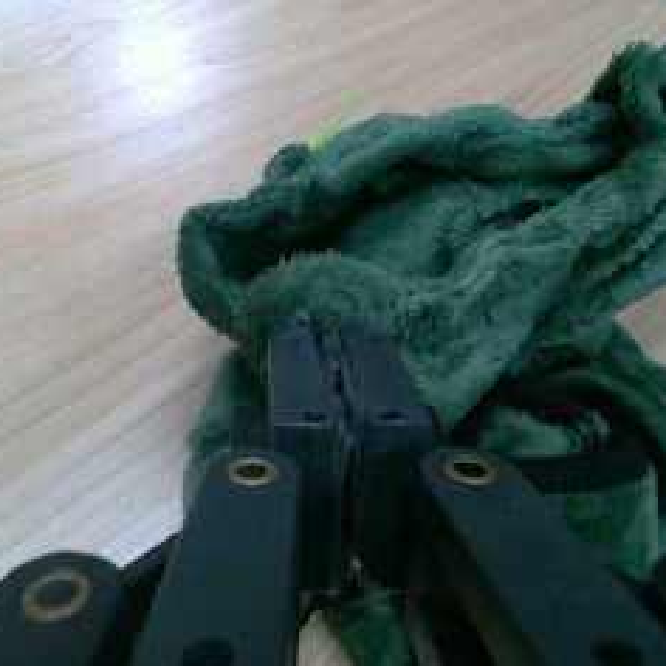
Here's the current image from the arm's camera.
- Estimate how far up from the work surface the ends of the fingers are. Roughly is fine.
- The tips are 8 cm up.
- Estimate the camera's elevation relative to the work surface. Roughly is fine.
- It's 18 cm up.
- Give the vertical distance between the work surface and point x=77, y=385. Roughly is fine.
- Its height is 0 cm.
